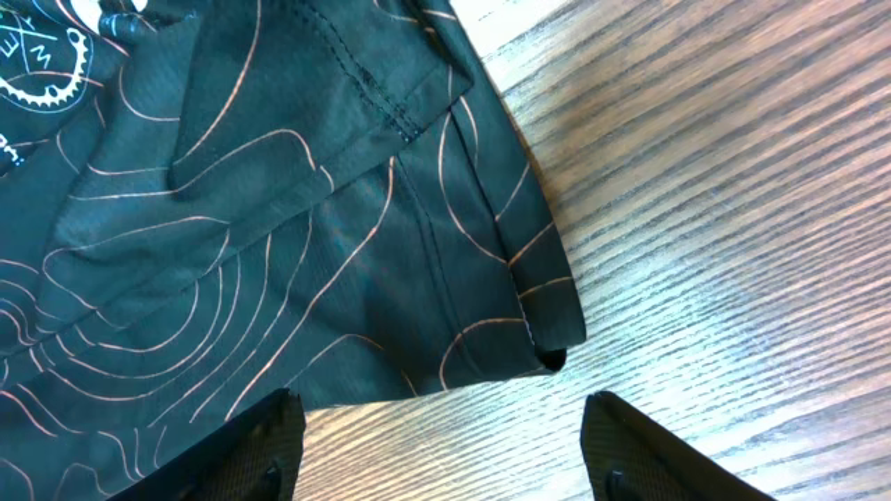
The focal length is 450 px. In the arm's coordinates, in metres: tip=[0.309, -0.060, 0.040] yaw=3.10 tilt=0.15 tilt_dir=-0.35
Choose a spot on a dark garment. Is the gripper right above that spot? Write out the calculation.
Dark garment: at (276, 224)
Spot straight below the gripper: (463, 311)
Offset right in the image ≈ -0.059 m
Offset up in the image ≈ 0.024 m
Image right, in the arm's axes = (cos(yaw), sin(yaw)) = (cos(3.10), sin(3.10)) = (-0.999, 0.042)
Image up, in the arm's axes = (-sin(yaw), cos(yaw)) = (-0.042, -0.999)
Move = offset right * image right + offset up * image up = -0.059 * (-0.999, 0.042) + 0.024 * (-0.042, -0.999) = (0.058, -0.026) m
Goal = tip + move = (0.309, -0.060) + (0.058, -0.026) = (0.367, -0.086) m
Length of the move = sqrt(0.058^2 + (-0.026)^2) = 0.064 m
Lined up (within 0.02 m)? 0.064 >= 0.02, so no
